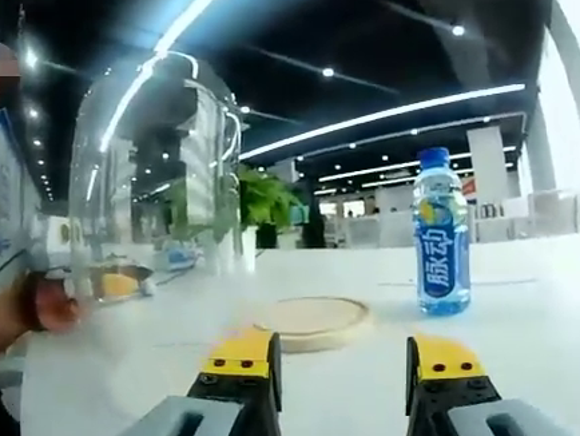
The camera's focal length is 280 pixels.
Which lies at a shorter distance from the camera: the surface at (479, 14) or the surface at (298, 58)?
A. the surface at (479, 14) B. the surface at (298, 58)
A

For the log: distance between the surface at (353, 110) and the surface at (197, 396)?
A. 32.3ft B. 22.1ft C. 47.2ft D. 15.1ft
D

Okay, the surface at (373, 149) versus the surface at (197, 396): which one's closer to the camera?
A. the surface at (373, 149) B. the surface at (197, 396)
B

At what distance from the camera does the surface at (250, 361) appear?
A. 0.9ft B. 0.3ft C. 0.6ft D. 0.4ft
B

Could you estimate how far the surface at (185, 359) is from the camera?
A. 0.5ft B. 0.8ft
B

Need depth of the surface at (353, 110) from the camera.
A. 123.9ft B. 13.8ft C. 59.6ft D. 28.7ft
B

